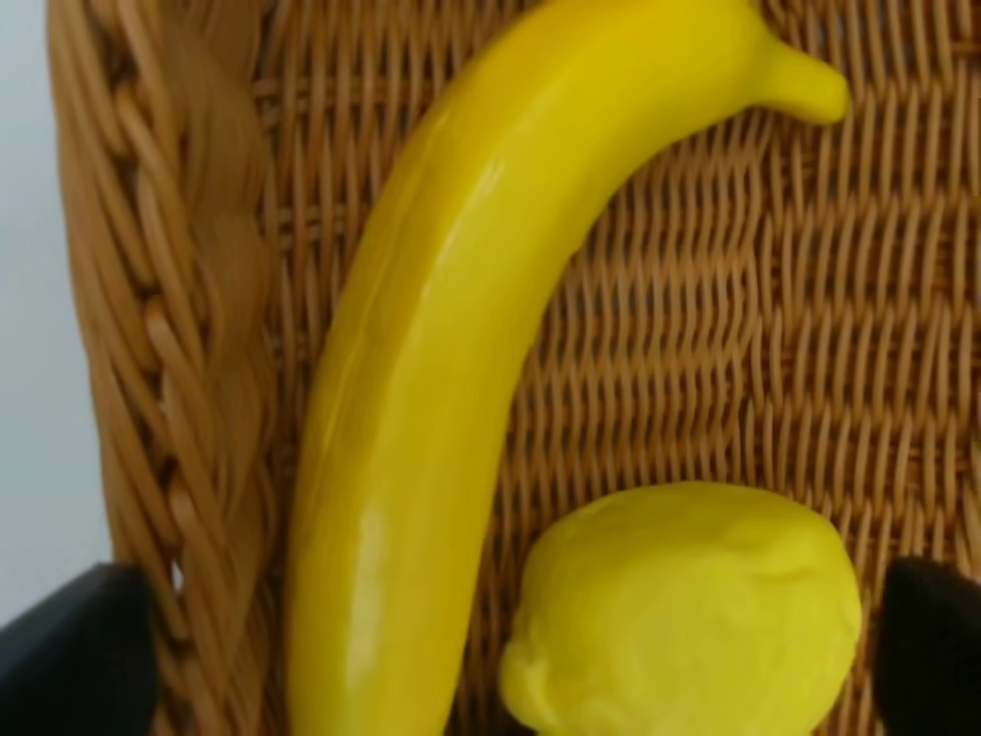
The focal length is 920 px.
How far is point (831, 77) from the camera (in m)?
0.206
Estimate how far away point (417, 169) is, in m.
0.161
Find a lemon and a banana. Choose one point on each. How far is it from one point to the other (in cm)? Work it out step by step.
Lemon: at (682, 614), depth: about 17.5 cm
Banana: at (459, 353), depth: about 15.9 cm
Offset in the image plane: about 6.4 cm
Depth offset = 17.5 - 15.9 = 1.6 cm
Straight-line distance = sqrt(offset in the image plane^2 + depth offset^2) = sqrt(6.4^2 + 1.6^2) = 6.6 cm
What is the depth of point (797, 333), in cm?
23.0
